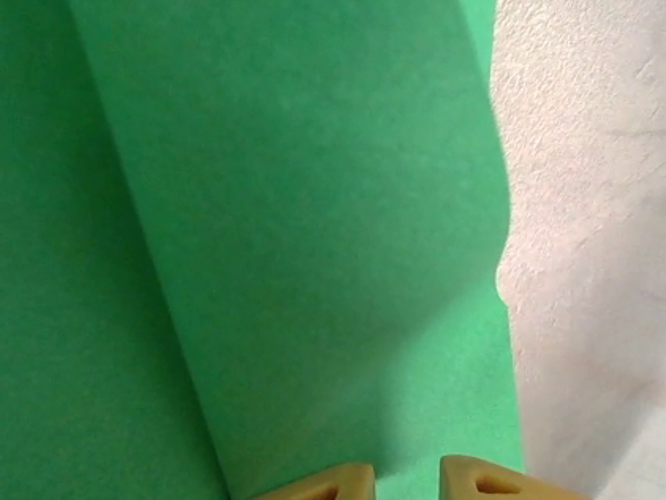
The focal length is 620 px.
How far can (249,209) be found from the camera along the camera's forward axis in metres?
0.065

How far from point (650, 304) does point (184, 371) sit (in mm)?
169

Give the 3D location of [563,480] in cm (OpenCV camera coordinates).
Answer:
(6.6, 6.6, 17.0)

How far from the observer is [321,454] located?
84mm

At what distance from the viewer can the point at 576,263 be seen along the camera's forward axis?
0.138m

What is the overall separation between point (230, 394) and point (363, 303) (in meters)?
0.020

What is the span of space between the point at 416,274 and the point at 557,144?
53 mm

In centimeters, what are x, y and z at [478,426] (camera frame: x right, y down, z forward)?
(2.5, 3.0, 10.4)

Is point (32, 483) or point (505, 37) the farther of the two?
point (505, 37)

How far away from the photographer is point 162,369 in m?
0.067

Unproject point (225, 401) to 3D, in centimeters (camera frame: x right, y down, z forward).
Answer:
(-1.2, 1.7, 7.1)

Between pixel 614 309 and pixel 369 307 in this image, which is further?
pixel 614 309

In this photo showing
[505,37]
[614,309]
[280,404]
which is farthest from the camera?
[614,309]

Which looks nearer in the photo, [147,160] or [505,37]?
[147,160]

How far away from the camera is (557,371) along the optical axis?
146 millimetres

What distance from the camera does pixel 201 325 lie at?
0.219 feet

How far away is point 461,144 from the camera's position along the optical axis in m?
0.082

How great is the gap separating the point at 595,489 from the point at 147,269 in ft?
0.610

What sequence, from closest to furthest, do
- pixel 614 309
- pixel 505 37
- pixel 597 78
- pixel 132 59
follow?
pixel 132 59 → pixel 505 37 → pixel 597 78 → pixel 614 309

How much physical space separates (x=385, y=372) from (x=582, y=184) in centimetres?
7.2

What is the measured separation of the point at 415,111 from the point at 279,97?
0.020 m

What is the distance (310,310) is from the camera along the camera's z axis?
7.4 cm

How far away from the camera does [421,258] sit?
83mm
